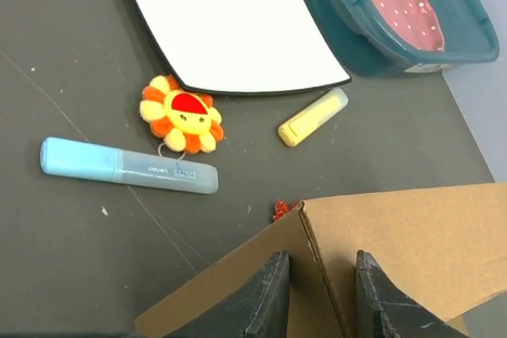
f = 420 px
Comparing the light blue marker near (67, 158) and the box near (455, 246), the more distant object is the light blue marker.
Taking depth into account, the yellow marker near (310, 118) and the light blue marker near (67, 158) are 23 cm apart.
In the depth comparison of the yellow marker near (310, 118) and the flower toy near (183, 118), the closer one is the flower toy.
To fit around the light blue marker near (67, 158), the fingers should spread 2 cm.
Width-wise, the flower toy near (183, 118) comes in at 7 cm.
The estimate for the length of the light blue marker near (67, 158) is 12 cm.
